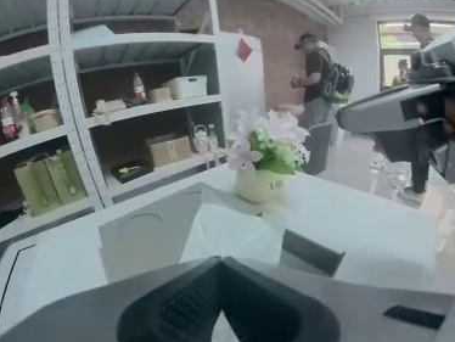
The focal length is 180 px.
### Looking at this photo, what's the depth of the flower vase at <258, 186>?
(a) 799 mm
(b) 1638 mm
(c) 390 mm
(c) 390 mm

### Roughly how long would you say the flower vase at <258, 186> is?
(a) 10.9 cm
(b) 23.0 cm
(a) 10.9 cm

